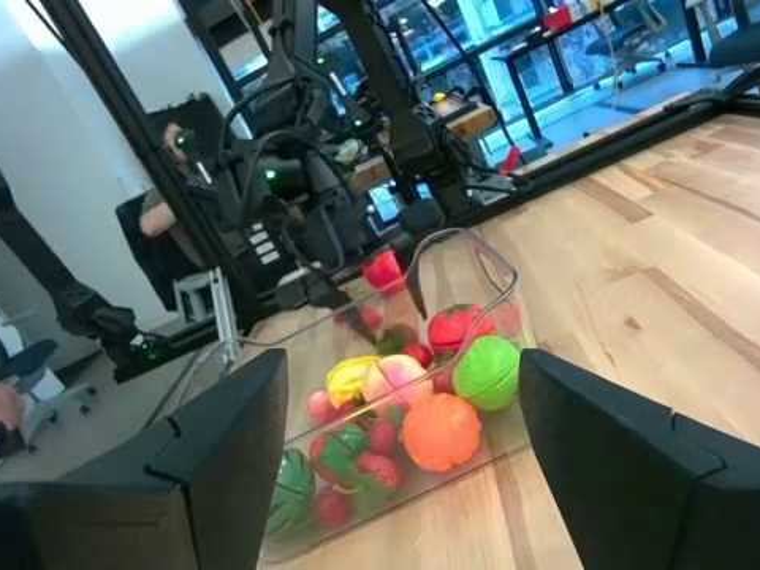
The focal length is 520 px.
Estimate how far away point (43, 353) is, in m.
4.296
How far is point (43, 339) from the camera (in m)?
4.336
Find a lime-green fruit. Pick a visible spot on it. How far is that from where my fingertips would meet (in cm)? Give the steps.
Where the fingertips would meet: pixel (417, 371), depth ≈ 10.9 cm
Lime-green fruit: pixel (485, 380), depth ≈ 30.3 cm
Ahead = object depth - fingertip depth = 30.3 - 10.9 = 19.4 cm
Right of the fingertips ≈ 5.9 cm
Down from the fingertips ≈ 3.9 cm
Distance = sqrt(ahead^2 + right^2 + down^2) = sqrt(19.4^2 + 5.9^2 + 3.9^2) = 20.6 cm
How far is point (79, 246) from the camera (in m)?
3.927
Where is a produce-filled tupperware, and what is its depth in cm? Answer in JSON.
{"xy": [404, 417], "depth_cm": 30.7}
